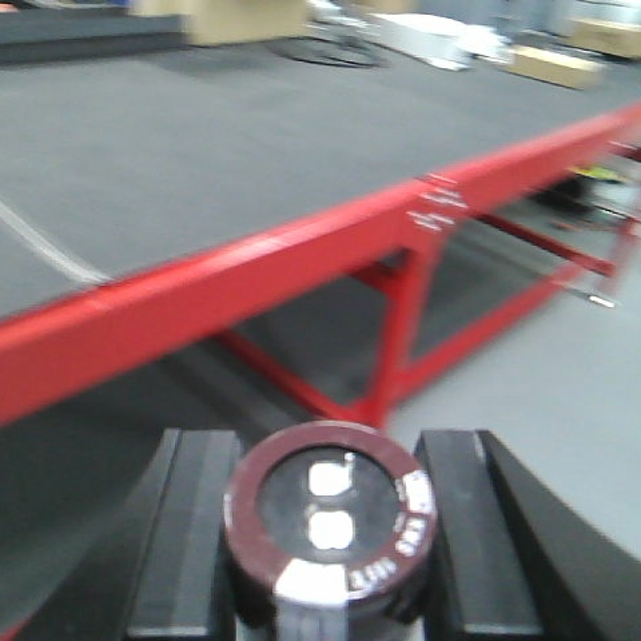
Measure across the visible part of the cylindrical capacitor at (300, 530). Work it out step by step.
Physical size ≈ 2.9 cm
Endpoints: (226, 530), (433, 530)
Size in the image = 433 − 226 = 207 px
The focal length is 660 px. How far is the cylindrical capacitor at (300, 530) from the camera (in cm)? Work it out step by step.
Depth = focal length × physical size ÷ size in the image = 660 × 2.9 ÷ 207 = 9.2 cm
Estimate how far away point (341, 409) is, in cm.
163.0
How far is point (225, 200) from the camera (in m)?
0.913
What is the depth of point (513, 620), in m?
0.082
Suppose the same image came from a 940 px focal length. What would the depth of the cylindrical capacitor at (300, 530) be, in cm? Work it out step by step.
Depth = focal length × physical size ÷ size in the image = 940 × 2.9 ÷ 207 = 13.2 cm
